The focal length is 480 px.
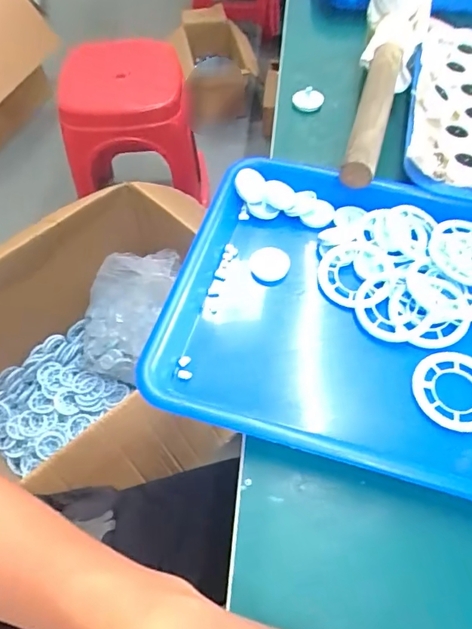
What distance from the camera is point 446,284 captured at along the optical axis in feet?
1.203

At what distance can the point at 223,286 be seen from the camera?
391mm

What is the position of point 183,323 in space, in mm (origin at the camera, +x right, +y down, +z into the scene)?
(-40, 7, 361)

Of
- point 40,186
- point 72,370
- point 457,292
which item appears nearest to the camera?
point 457,292

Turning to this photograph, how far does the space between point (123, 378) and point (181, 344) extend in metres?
0.685

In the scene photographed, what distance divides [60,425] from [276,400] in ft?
2.580

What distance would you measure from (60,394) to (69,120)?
581mm

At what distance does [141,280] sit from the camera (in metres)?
0.807

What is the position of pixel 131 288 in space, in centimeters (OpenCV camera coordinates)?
(-18.8, -4.7, 85.7)

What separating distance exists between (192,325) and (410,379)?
16.5 cm

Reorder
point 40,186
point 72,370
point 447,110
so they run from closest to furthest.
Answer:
point 447,110 < point 72,370 < point 40,186

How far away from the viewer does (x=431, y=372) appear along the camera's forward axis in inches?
13.42

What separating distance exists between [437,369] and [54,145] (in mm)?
1361

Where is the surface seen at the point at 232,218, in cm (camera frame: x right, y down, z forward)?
(-0.3, -8.6, 42.8)

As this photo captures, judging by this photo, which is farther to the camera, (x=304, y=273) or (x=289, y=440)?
(x=304, y=273)

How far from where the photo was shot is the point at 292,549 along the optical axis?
0.288 metres

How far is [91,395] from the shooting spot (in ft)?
3.307

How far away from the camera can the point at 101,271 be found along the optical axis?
831 mm

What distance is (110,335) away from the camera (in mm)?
973

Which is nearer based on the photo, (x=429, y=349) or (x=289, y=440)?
(x=289, y=440)

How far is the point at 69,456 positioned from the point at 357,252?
501 millimetres

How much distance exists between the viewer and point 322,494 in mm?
301

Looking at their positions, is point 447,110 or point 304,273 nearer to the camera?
point 304,273
